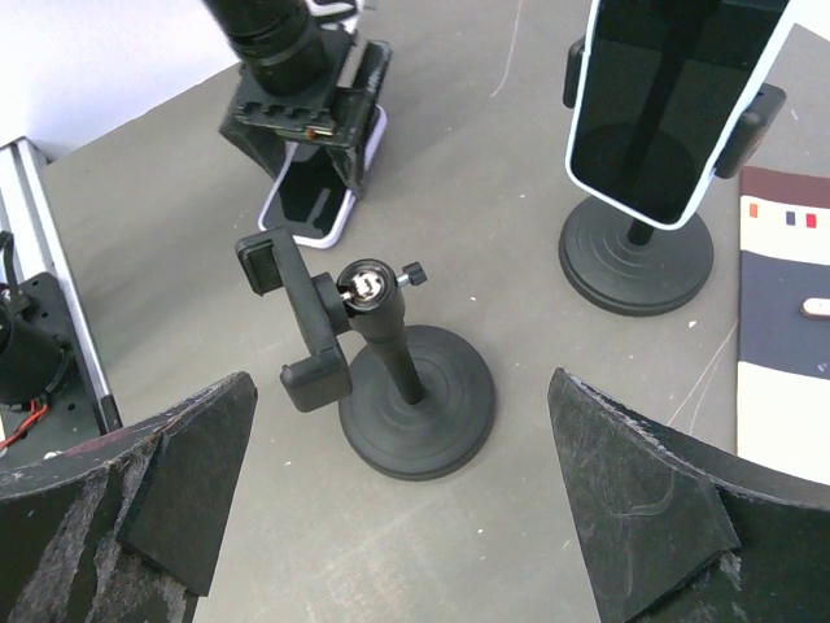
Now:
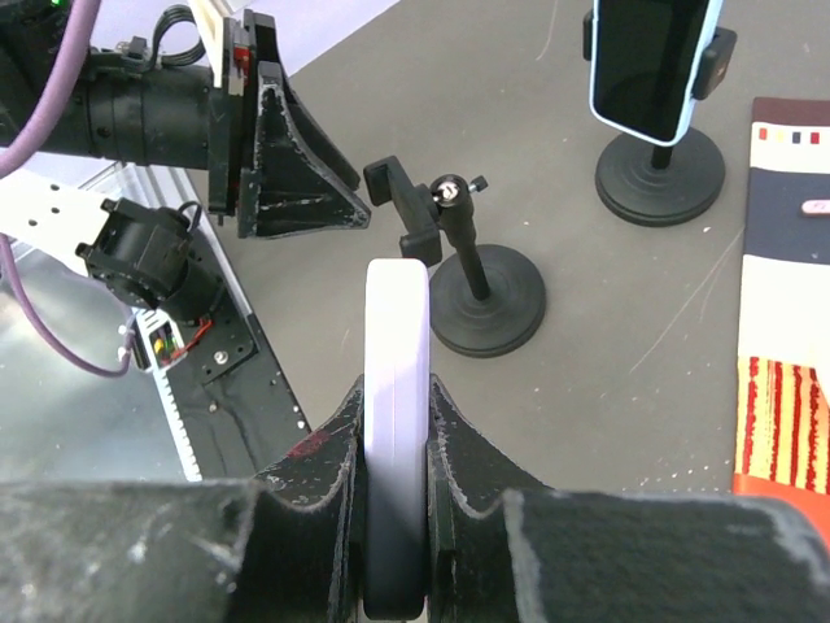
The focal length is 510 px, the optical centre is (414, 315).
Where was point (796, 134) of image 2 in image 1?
[790, 214]
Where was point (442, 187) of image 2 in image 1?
[357, 280]
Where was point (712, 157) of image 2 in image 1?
[700, 236]
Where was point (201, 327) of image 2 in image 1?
[32, 414]
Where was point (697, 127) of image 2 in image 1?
hidden
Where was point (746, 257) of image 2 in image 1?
[741, 365]
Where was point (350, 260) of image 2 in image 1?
[246, 331]
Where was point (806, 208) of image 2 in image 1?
[808, 307]
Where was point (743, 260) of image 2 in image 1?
[738, 368]
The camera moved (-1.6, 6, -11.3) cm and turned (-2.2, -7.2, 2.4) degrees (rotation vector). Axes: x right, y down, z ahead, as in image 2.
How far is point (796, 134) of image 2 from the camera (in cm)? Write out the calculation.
Same point in image 1: (790, 214)
Lens distortion: small
With the camera's turn undone = (790, 214) rotated by (2.2, 7.2, -2.4) degrees = (898, 162)
Disparity in x = 898 − 796 = 102 px
Pixels from centre = 898 − 414 = 484 px
Depth = (focal length × move right − pixels from centre × move ahead) ÷ disparity = (510 × (-1.6) − 484 × (-11.3)) ÷ 102 = (-816 − (-5469.2)) ÷ 102 = 4653.2 ÷ 102 = 45.6 cm
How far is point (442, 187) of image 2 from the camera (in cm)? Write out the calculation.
Same point in image 1: (357, 280)
Lens distortion: small
With the camera's turn undone = (357, 280) rotated by (2.2, 7.2, -2.4) degrees = (419, 262)
Disparity in y = 262 − 187 = 75 px
Pixels from centre = 262 − 315 = -53 px
Depth = (focal length × move down − pixels from centre × move ahead) ÷ disparity = (510 × 6 − (-53) × (-11.3)) ÷ 75 = (3060 − 598.9) ÷ 75 = 2461.1 ÷ 75 = 32.8 cm
